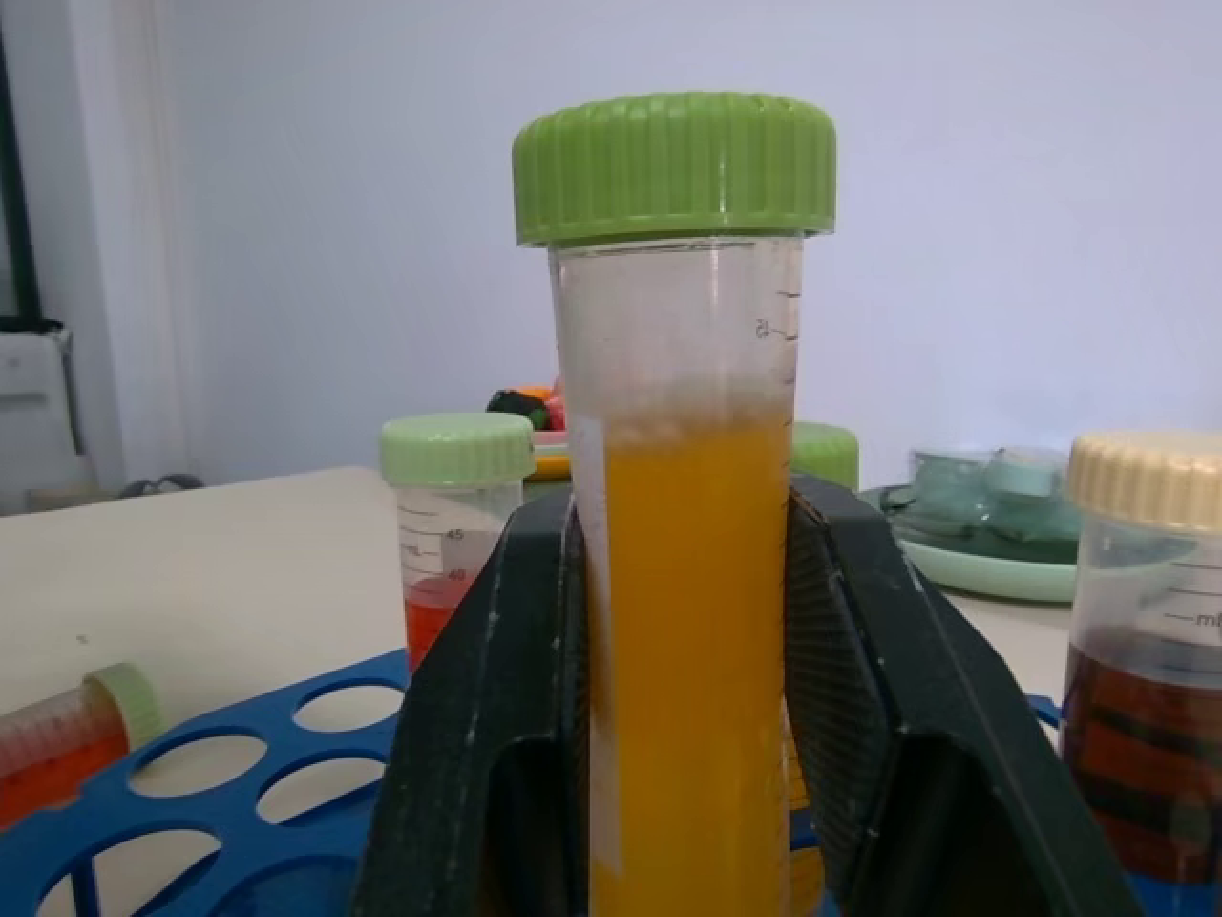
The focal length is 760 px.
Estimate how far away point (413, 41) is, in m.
0.816
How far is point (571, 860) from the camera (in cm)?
6.4
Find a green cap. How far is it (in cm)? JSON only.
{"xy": [669, 163], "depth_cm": 6.5}
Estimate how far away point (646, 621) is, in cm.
7.7
